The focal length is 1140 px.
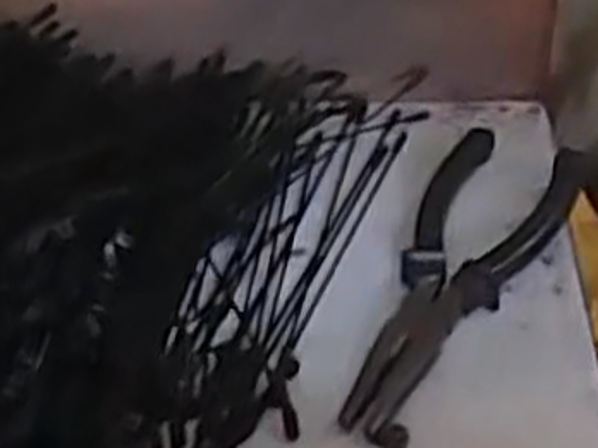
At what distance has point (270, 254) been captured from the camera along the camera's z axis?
1.656ft

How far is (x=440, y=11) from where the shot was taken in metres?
0.554

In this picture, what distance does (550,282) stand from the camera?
0.484 metres

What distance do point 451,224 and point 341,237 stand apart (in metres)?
0.049

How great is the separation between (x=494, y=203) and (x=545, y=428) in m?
0.134

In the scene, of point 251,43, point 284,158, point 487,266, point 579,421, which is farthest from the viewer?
point 251,43

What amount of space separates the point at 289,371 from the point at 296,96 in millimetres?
200

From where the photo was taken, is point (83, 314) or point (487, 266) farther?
point (487, 266)

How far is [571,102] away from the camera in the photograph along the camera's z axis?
819mm

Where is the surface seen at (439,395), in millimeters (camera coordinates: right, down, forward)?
(52, 64, 428)

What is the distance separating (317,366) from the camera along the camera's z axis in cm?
44.8

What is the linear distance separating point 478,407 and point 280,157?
16.4 cm

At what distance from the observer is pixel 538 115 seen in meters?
0.593

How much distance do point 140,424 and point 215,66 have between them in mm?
238

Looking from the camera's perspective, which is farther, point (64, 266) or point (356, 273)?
point (356, 273)

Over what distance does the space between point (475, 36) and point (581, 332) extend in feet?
0.565

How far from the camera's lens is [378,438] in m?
0.418

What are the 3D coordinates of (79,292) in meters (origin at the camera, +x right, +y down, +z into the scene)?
(-0.082, 0.026, 0.435)

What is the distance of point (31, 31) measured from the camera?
58.5 centimetres

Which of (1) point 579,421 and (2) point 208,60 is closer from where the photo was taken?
(1) point 579,421

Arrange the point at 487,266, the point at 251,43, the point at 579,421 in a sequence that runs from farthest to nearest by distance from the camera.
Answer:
the point at 251,43
the point at 487,266
the point at 579,421

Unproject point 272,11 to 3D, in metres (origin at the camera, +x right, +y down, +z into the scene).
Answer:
(-0.013, -0.107, 0.572)

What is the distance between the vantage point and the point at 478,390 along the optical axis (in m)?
0.433
